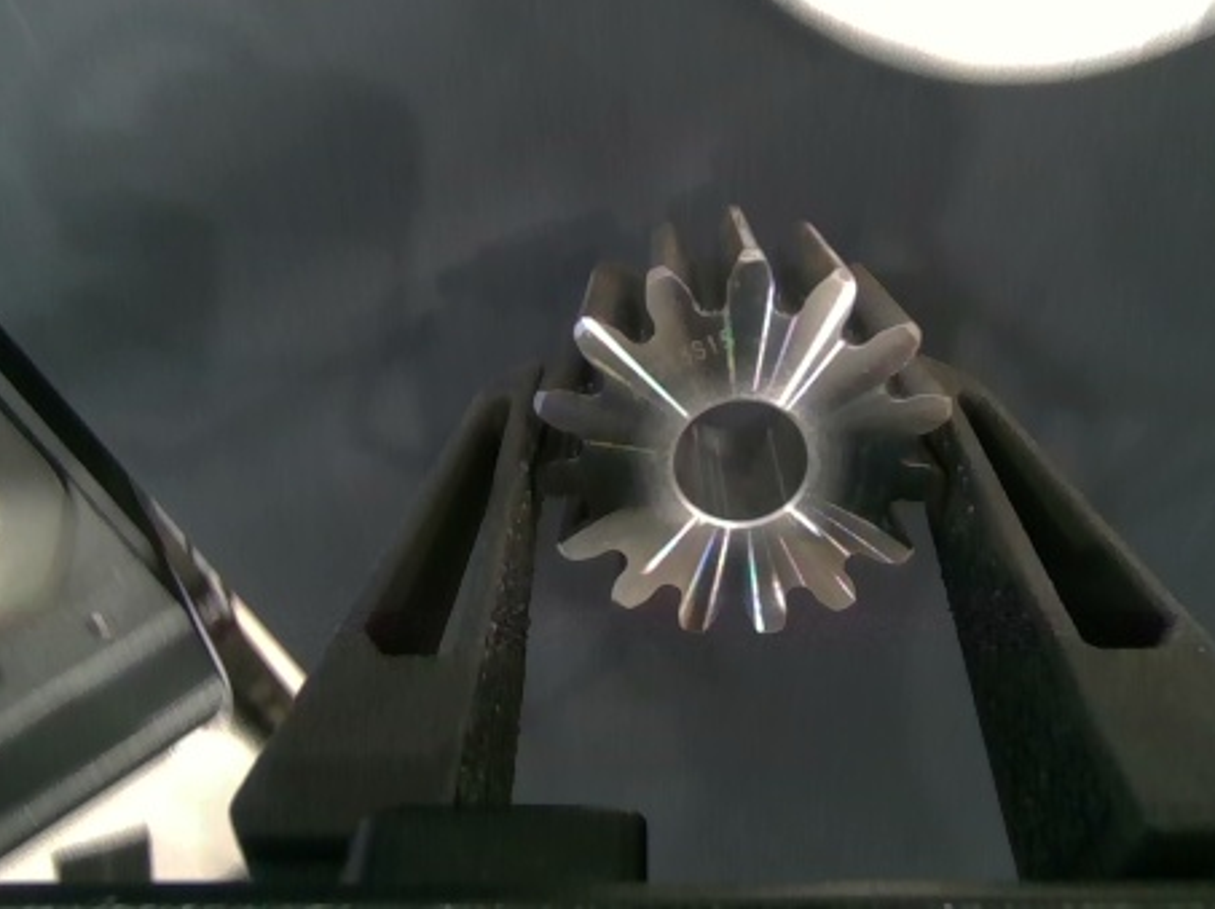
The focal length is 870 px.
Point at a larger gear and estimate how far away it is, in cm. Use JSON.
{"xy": [749, 494], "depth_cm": 10.9}
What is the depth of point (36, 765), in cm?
29.2
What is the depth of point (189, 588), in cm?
28.3
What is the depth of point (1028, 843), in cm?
8.1
